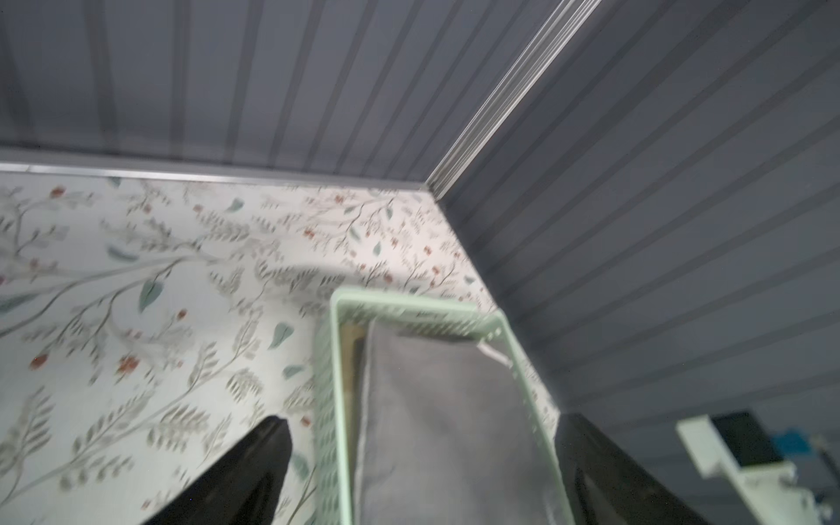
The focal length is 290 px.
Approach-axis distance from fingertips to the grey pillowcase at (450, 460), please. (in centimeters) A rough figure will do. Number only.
10
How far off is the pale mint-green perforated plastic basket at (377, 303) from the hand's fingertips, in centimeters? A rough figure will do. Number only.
22
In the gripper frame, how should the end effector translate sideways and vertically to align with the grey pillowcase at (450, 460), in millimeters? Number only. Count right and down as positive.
28, 178
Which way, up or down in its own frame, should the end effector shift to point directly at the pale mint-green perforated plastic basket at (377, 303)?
down
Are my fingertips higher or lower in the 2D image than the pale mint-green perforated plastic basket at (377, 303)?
lower
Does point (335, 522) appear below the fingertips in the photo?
yes
